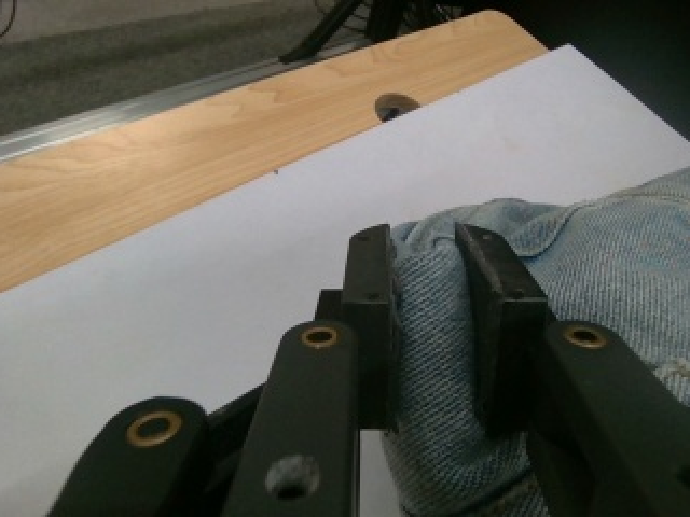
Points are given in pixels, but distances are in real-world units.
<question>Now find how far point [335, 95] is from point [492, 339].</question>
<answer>14.6 inches</answer>
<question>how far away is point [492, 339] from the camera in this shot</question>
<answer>3.1 inches</answer>
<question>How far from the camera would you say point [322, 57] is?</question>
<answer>57.4 inches</answer>
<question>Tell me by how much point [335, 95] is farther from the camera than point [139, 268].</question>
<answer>5.6 inches</answer>
